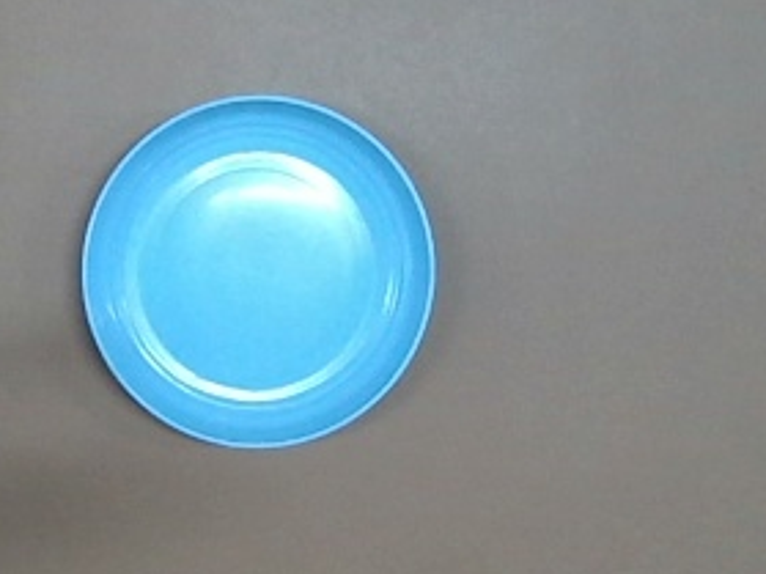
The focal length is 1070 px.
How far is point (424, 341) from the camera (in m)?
0.628
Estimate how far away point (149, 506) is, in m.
0.628
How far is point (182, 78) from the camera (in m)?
0.605
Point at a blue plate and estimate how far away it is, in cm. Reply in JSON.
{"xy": [259, 243], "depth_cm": 61.1}
